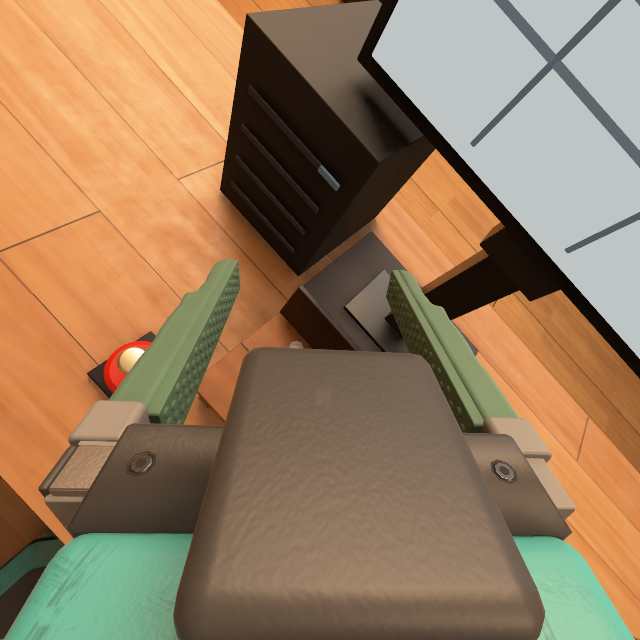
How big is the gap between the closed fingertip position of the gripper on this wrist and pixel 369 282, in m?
0.477

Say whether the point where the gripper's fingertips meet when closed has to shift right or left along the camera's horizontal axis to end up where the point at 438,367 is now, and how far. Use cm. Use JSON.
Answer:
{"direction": "right", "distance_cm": 4.3}

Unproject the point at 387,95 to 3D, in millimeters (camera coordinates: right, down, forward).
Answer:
(86, -286, 392)

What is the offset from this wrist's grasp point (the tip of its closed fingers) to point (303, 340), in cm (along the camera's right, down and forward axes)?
(-2.0, 5.0, 25.1)

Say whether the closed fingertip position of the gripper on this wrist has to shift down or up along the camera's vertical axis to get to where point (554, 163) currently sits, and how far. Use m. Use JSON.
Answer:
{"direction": "up", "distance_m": 0.122}

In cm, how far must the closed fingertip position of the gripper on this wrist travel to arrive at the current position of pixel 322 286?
41.6

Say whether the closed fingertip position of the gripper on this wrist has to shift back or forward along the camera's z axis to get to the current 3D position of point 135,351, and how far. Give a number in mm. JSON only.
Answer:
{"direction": "forward", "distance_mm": 173}

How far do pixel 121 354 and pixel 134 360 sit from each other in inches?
0.57

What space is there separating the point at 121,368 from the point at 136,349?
24 mm

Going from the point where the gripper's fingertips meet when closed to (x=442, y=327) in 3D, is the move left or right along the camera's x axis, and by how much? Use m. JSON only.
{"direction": "right", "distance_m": 0.050}

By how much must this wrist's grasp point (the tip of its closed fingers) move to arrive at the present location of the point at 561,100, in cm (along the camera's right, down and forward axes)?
(20.4, -16.0, 8.9)

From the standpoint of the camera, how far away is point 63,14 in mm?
573

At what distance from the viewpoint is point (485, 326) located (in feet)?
2.432

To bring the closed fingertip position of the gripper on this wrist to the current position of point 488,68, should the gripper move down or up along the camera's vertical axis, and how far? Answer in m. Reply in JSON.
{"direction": "up", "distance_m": 0.201}

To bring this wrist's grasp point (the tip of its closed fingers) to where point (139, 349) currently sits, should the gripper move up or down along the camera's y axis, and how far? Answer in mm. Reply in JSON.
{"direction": "down", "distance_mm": 55}

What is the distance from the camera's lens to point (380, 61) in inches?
12.75

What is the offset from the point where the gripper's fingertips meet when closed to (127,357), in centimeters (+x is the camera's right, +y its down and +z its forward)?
(-20.7, 6.3, 16.8)

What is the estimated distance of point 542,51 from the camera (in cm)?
24.1

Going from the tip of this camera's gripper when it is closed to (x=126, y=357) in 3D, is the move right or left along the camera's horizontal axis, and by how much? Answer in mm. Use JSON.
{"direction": "left", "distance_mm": 208}
